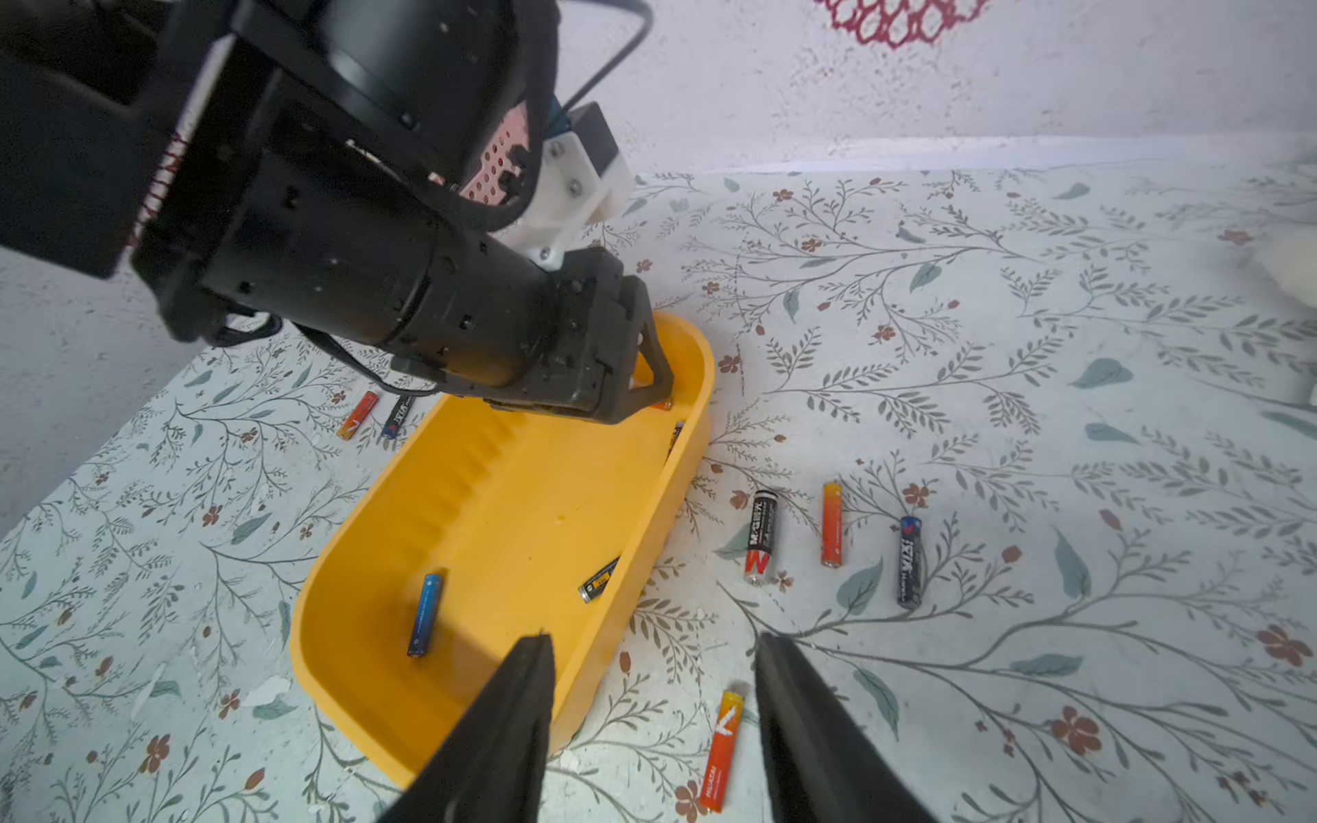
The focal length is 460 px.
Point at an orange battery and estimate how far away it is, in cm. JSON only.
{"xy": [830, 487], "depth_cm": 26.3}
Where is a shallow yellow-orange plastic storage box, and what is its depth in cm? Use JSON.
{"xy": [509, 501], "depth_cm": 31.8}
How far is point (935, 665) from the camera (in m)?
0.21
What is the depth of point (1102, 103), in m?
0.36
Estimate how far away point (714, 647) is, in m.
0.24
